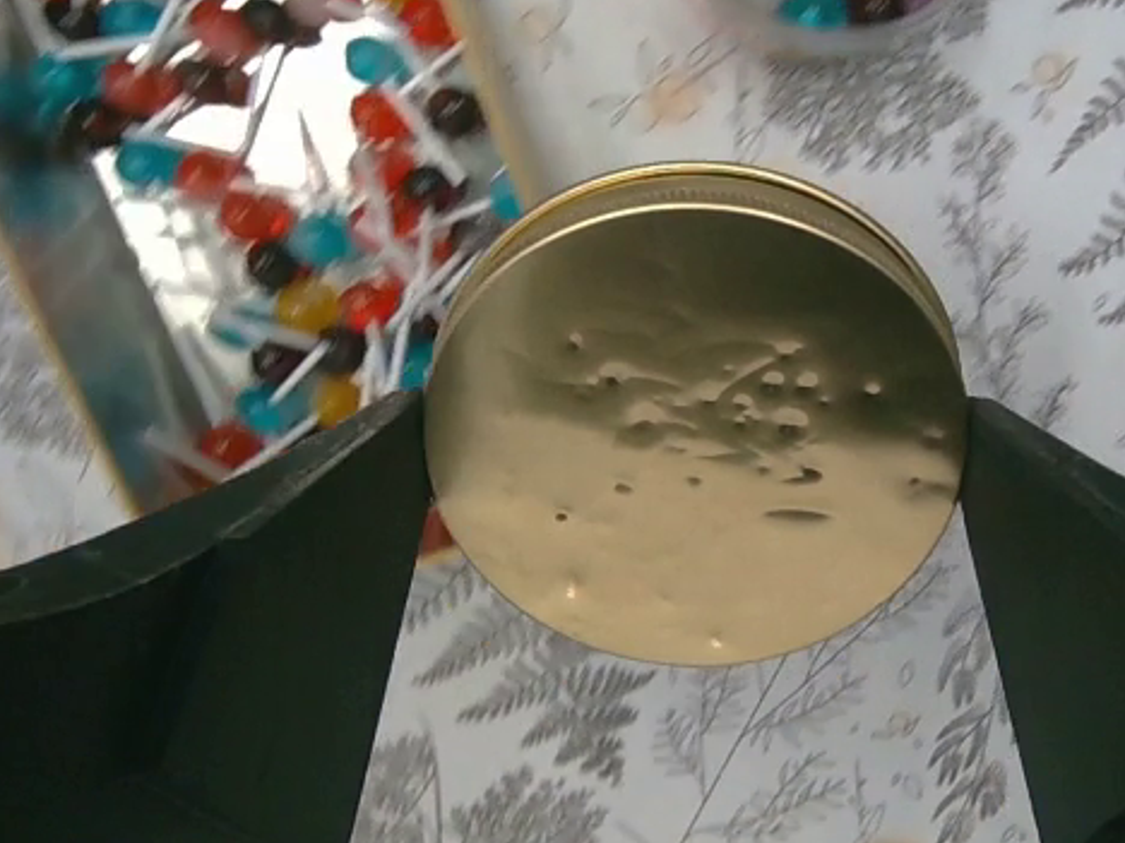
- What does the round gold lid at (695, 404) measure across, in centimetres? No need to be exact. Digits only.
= 8
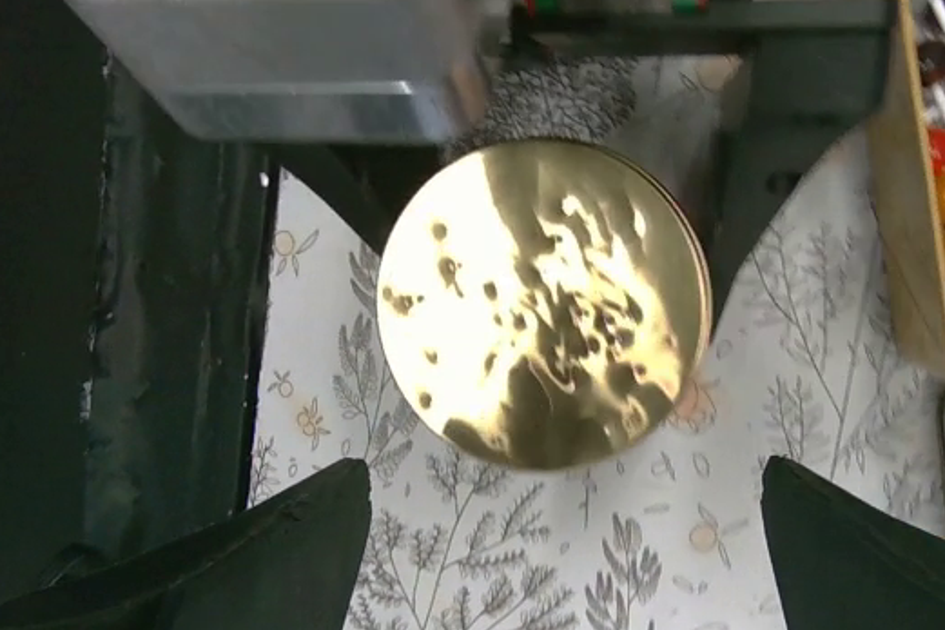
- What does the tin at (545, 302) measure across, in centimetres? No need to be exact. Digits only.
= 8
